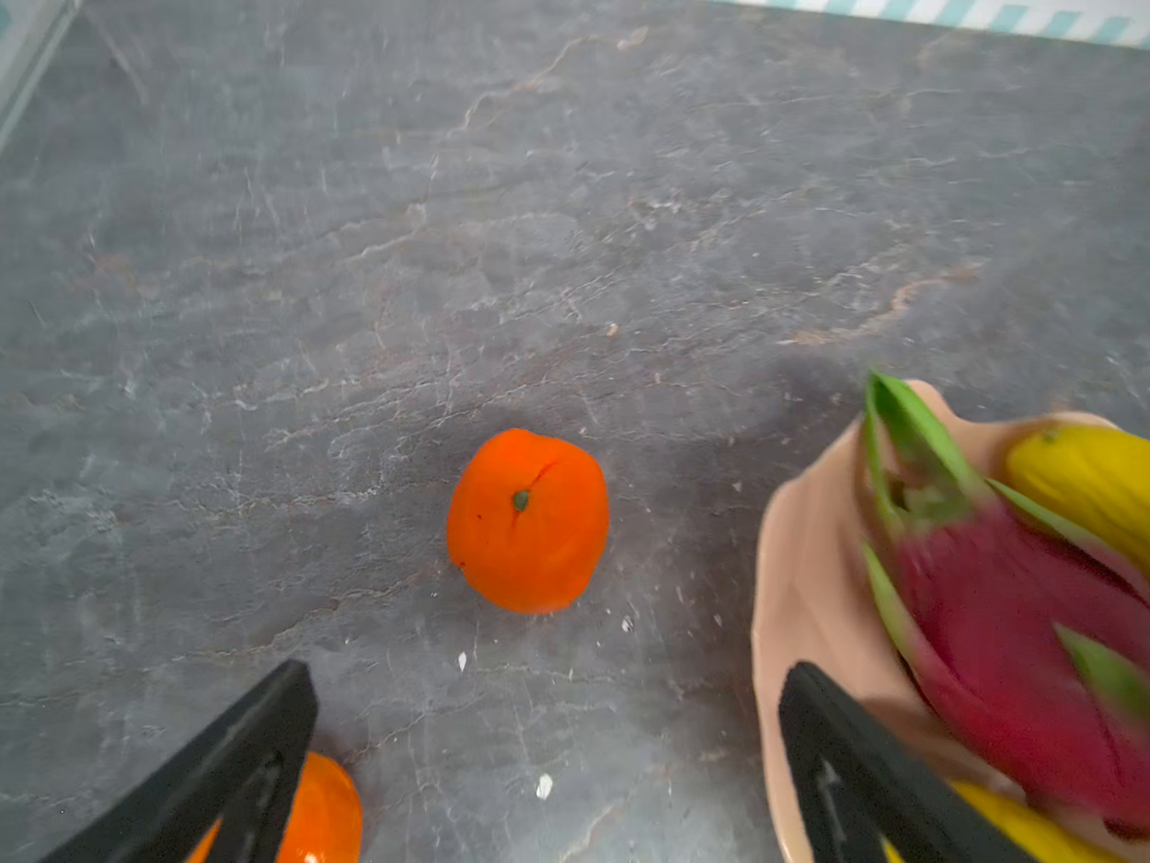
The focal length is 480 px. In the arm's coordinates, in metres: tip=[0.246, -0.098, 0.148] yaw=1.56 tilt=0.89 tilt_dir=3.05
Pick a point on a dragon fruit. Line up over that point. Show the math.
Dragon fruit: at (1054, 660)
Spot straight below the gripper: (504, 670)
Error right in the picture ≈ 0.190 m
Error up in the picture ≈ 0.003 m
Picture right, in the arm's axes = (cos(yaw), sin(yaw)) = (cos(1.56), sin(1.56)) = (0.011, 1.000)
Picture up, in the arm's axes = (-sin(yaw), cos(yaw)) = (-1.000, 0.011)
Move = error right × picture right + error up × picture up = 0.190 × (0.011, 1.000) + 0.003 × (-1.000, 0.011) = (-0.001, 0.190) m
Goal = tip + move = (0.246, -0.098) + (-0.001, 0.190) = (0.245, 0.092) m
Length of the move = √((-0.001)² + 0.190²) = 0.190 m
Lined up to begin with (within 0.02 m)? 0.190 ≥ 0.02, so no
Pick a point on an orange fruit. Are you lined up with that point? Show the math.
Orange fruit: at (531, 508)
Spot straight below the gripper: (504, 670)
Error right in the picture ≈ 0.006 m
Error up in the picture ≈ 0.055 m
Picture right, in the arm's axes = (cos(yaw), sin(yaw)) = (cos(1.56), sin(1.56)) = (0.011, 1.000)
Picture up, in the arm's axes = (-sin(yaw), cos(yaw)) = (-1.000, 0.011)
Move = error right × picture right + error up × picture up = 0.006 × (0.011, 1.000) + 0.055 × (-1.000, 0.011) = (-0.055, 0.007) m
Goal = tip + move = (0.246, -0.098) + (-0.055, 0.007) = (0.191, -0.091) m
Length of the move = √((-0.055)² + 0.007²) = 0.055 m
Lined up (within 0.02 m)? 0.055 ≥ 0.02, so no
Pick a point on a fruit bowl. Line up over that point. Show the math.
Fruit bowl: at (814, 606)
Spot straight below the gripper: (504, 670)
Error right in the picture ≈ 0.145 m
Error up in the picture ≈ 0.025 m
Picture right, in the arm's axes = (cos(yaw), sin(yaw)) = (cos(1.56), sin(1.56)) = (0.011, 1.000)
Picture up, in the arm's axes = (-sin(yaw), cos(yaw)) = (-1.000, 0.011)
Move = error right × picture right + error up × picture up = 0.145 × (0.011, 1.000) + 0.025 × (-1.000, 0.011) = (-0.023, 0.145) m
Goal = tip + move = (0.246, -0.098) + (-0.023, 0.145) = (0.223, 0.047) m
Length of the move = √((-0.023)² + 0.145²) = 0.147 m
Lined up to begin with (within 0.02 m)? 0.147 ≥ 0.02, so no
